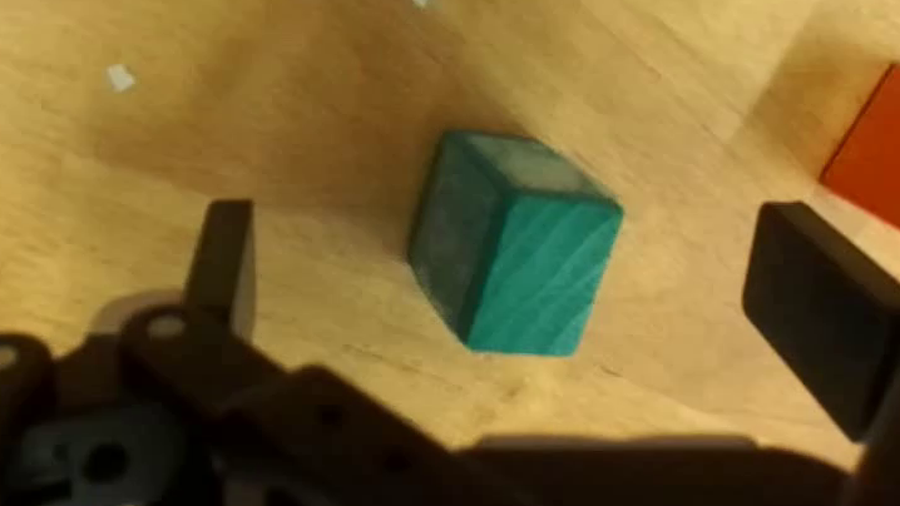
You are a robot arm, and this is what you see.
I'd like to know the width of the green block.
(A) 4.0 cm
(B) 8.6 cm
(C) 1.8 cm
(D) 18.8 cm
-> (A) 4.0 cm
